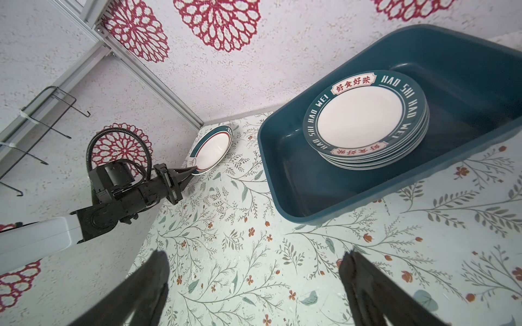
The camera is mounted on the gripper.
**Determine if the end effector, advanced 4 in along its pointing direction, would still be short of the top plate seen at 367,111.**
Yes

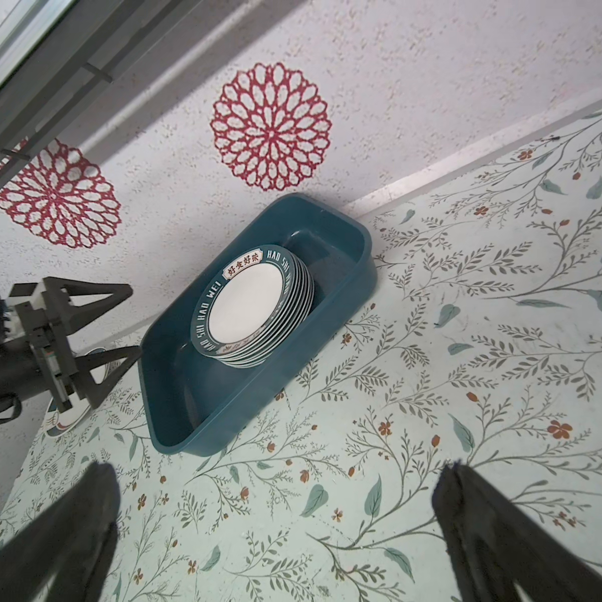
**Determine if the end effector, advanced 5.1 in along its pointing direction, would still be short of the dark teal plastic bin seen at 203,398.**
Yes

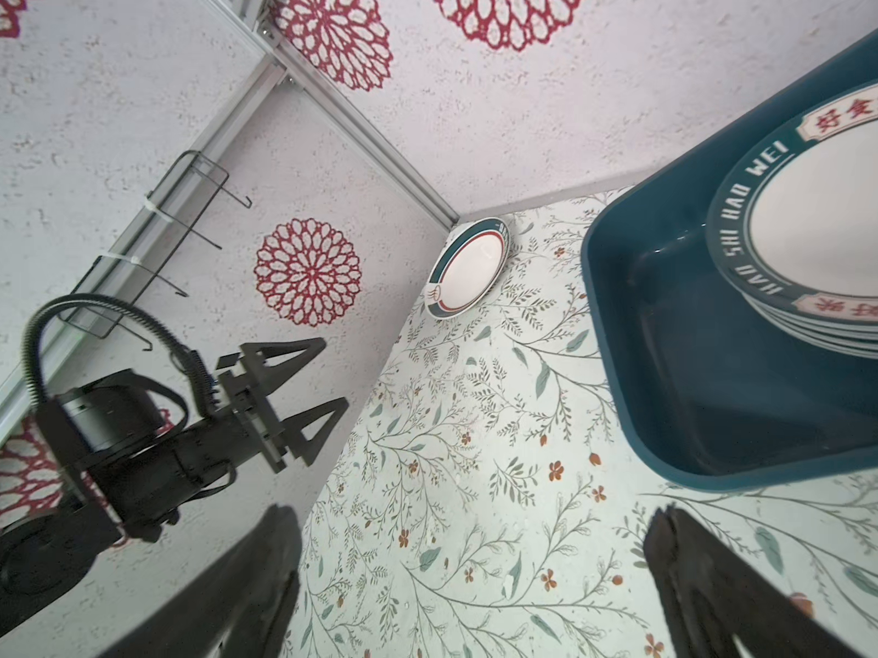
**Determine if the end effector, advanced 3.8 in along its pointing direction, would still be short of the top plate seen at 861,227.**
Yes

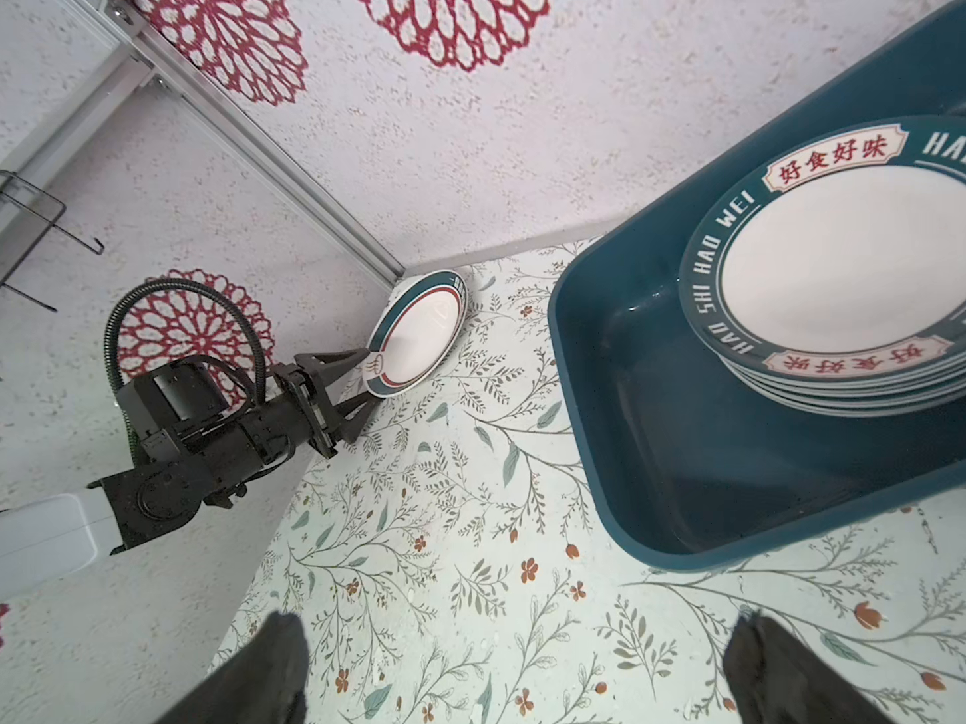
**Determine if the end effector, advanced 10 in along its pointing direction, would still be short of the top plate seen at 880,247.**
No

